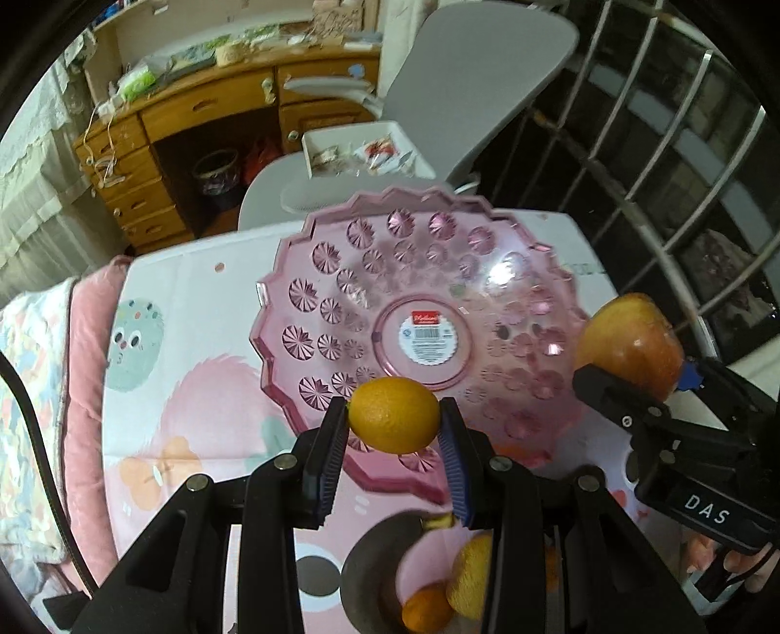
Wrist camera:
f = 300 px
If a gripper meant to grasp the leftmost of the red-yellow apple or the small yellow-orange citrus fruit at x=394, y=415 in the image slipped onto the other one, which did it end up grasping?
the red-yellow apple
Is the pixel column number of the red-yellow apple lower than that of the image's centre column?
no
